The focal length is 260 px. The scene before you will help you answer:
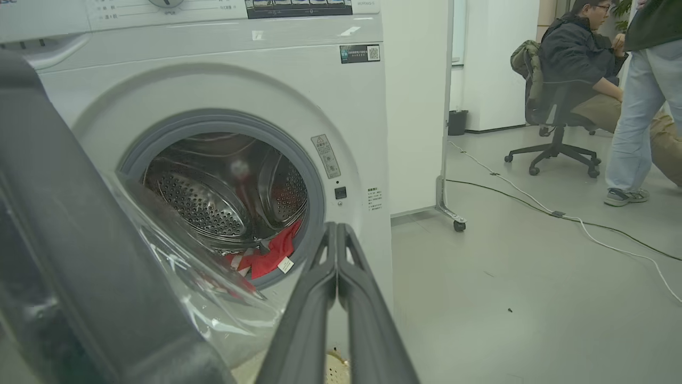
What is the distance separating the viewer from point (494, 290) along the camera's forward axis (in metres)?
0.838

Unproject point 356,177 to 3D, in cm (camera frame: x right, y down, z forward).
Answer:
(2.8, -5.0, 47.6)

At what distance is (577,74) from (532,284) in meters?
1.358

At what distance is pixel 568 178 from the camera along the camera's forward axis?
166.5cm

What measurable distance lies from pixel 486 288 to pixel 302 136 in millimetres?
792

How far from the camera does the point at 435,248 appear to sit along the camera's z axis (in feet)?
3.582

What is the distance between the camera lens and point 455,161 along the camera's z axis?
224.7 centimetres

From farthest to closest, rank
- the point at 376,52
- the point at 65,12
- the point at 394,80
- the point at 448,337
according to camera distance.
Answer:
the point at 394,80 > the point at 448,337 > the point at 376,52 > the point at 65,12

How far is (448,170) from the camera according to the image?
201.7 centimetres

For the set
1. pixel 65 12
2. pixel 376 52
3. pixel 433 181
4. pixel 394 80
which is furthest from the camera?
pixel 433 181

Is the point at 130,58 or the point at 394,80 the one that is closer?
the point at 130,58

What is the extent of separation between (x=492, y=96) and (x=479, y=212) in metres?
2.271

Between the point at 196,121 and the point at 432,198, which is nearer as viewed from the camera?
the point at 196,121

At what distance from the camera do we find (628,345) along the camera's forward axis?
0.609m

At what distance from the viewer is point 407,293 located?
871 mm

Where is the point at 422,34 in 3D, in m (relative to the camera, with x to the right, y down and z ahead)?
(0.301, -0.627, 0.949)

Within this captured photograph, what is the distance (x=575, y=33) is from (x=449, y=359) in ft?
6.073

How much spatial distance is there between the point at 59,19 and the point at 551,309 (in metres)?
1.165

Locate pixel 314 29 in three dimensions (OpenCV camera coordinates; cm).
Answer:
(-3.6, -23.8, 35.0)

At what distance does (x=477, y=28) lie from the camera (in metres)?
2.735

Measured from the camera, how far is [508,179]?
68.57 inches

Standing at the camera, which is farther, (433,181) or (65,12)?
(433,181)

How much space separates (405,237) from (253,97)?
0.967 m
